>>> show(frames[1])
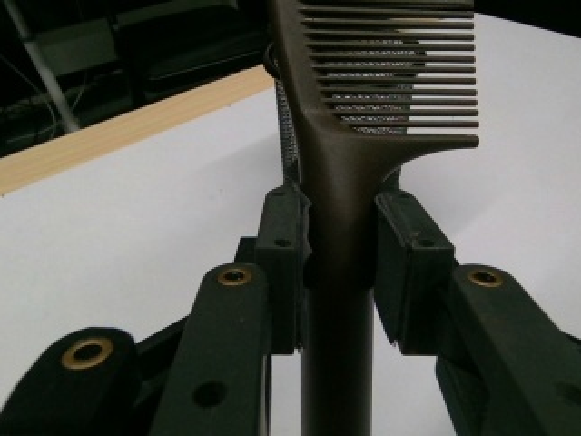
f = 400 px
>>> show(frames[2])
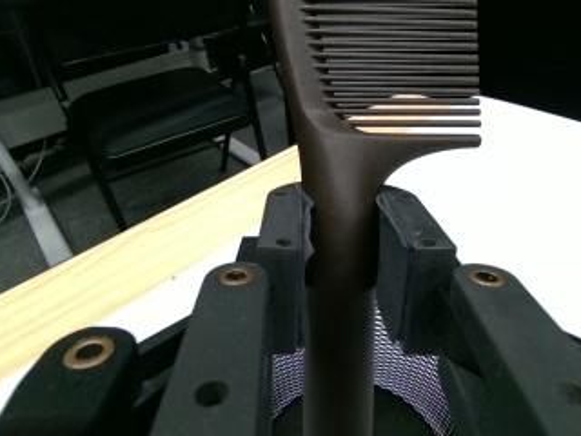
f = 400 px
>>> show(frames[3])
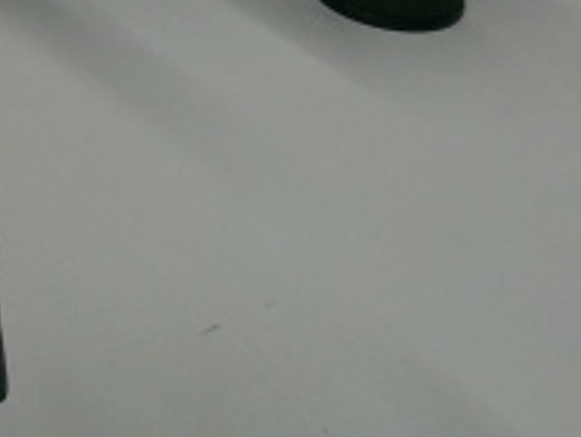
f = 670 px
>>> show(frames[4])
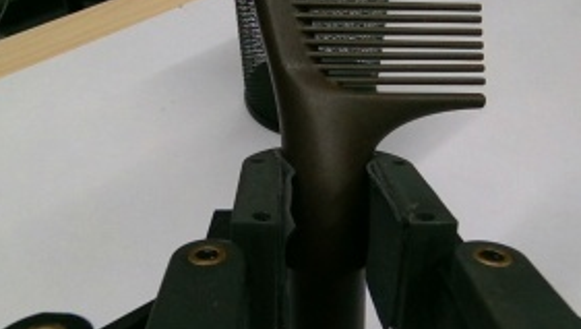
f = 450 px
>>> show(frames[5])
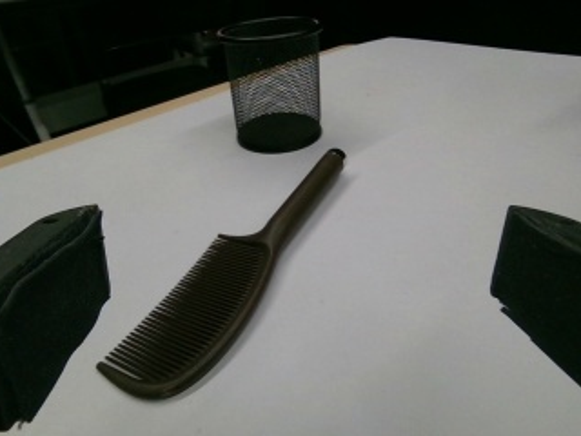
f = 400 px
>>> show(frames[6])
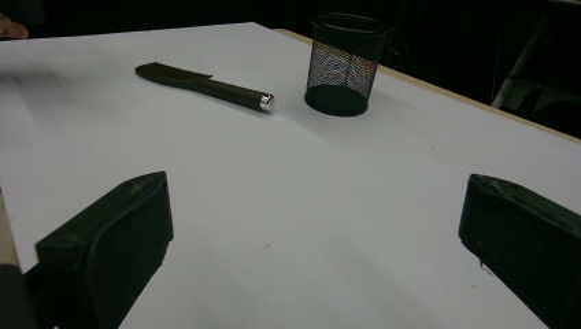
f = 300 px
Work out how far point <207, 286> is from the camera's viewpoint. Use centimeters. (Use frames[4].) 6.5
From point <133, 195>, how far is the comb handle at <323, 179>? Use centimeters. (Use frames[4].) 16.1
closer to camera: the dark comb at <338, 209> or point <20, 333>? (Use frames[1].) dark comb at <338, 209>
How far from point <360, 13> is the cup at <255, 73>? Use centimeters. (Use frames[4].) 16.0
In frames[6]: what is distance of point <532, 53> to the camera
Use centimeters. 125.6
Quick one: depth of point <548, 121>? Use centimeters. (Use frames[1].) 33.1
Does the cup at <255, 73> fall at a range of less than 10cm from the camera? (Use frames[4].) nope
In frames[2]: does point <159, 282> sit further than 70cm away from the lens nope
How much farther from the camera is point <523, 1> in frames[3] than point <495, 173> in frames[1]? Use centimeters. 10.1
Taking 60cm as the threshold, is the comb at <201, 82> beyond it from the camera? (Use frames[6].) nope
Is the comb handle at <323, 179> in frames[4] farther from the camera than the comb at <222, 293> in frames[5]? nope
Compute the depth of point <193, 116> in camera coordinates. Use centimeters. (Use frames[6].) 32.8
